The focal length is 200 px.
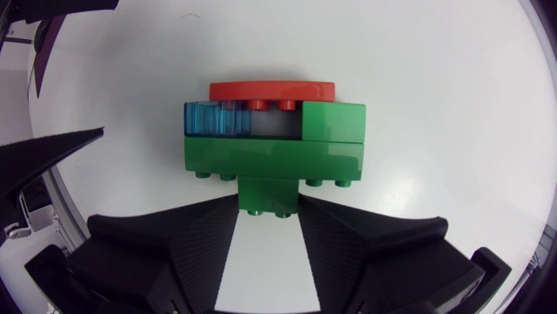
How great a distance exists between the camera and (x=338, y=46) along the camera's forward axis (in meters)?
0.112

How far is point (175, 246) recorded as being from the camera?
38 mm

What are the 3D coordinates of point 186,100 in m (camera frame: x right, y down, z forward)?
(-0.061, -0.033, 0.131)

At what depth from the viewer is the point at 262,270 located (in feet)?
0.461

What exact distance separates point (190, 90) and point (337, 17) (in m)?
0.115

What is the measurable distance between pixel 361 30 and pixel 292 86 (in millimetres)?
77

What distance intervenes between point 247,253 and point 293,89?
126mm

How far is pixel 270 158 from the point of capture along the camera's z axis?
0.090 m

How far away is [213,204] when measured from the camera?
0.074 metres

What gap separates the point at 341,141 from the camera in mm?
86

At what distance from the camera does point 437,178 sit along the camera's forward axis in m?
0.111

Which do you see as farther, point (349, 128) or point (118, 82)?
point (118, 82)

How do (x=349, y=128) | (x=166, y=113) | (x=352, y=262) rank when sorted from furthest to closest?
1. (x=166, y=113)
2. (x=349, y=128)
3. (x=352, y=262)

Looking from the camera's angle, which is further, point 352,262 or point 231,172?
point 231,172

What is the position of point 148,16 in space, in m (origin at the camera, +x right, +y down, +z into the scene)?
(-0.114, -0.121, 0.128)

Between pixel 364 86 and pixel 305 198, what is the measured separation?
0.081m

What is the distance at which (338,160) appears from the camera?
0.285ft

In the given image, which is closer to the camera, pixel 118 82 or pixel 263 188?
pixel 263 188

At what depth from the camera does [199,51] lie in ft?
0.412

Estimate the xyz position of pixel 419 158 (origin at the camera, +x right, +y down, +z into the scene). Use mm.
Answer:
(106, 8, 112)

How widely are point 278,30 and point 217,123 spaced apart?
7.6 cm

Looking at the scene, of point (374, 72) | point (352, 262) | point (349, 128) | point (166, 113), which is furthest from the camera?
point (166, 113)

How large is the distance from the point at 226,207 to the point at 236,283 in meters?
0.119
